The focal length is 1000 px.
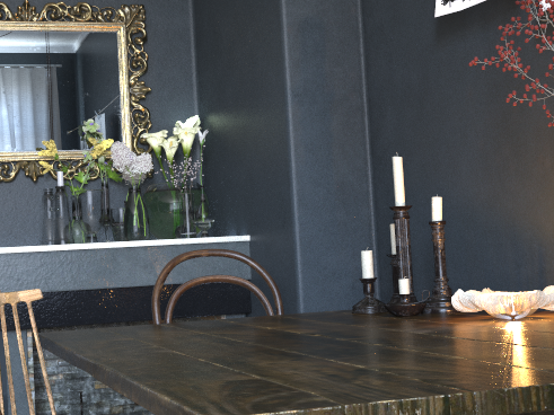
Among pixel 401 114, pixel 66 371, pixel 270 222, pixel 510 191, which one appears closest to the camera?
pixel 510 191

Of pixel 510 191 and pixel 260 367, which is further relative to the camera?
pixel 510 191

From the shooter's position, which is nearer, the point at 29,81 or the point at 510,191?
the point at 510,191

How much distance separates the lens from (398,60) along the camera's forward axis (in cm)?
331

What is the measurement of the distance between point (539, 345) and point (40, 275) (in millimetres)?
2359

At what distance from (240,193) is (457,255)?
1185 mm

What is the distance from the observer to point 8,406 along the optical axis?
359cm

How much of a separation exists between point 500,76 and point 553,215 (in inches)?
17.2

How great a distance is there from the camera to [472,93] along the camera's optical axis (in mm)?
2902

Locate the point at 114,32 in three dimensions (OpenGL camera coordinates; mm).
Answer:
(-713, 770, -4352)

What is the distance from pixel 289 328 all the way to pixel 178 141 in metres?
2.03

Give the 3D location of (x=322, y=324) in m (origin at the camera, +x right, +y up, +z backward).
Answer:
(0.10, -0.27, -2.34)

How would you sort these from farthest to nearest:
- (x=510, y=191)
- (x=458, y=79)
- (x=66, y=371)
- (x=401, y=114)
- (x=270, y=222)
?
(x=66, y=371) > (x=270, y=222) > (x=401, y=114) > (x=458, y=79) > (x=510, y=191)

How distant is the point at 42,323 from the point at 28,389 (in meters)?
1.73

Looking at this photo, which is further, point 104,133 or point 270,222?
point 104,133

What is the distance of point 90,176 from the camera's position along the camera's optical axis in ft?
14.0

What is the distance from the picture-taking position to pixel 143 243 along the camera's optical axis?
374 cm

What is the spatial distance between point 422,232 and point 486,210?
0.39 metres

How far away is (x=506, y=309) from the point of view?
2098 millimetres

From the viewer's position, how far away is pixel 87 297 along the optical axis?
368cm

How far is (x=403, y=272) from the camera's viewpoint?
2.62 metres

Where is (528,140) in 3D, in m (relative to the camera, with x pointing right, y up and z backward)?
(0.65, 0.18, -2.65)

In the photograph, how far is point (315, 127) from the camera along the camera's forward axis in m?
3.48
